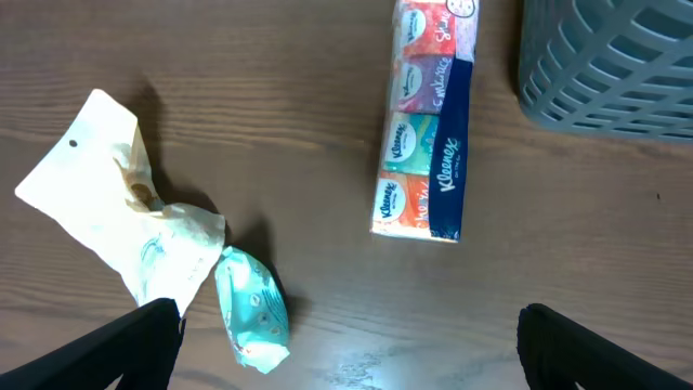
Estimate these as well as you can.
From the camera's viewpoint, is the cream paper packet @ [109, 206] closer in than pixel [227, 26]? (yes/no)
Yes
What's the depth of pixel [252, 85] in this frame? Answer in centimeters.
39.0cm
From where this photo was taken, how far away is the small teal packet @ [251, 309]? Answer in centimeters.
31.7cm
